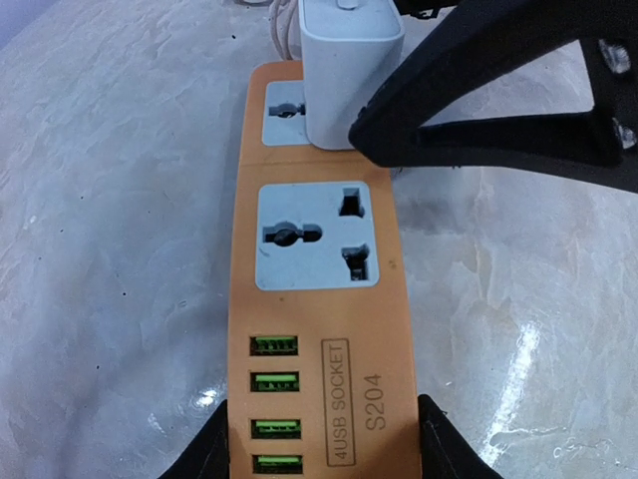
**Question:** What is the depth value of point <513, 81>?
**Answer:** 0.177m

**Question:** How much is the distance from point <343, 136> to the white plug near <344, 70>?
**Answer:** 0.025m

**Question:** Which object, the white plug near <344, 70> or point <544, 177>, has more distance to the camera?
**Answer:** Point <544, 177>

**Question:** I'd like the distance from the camera to point <531, 323>.
**Answer:** 0.118m

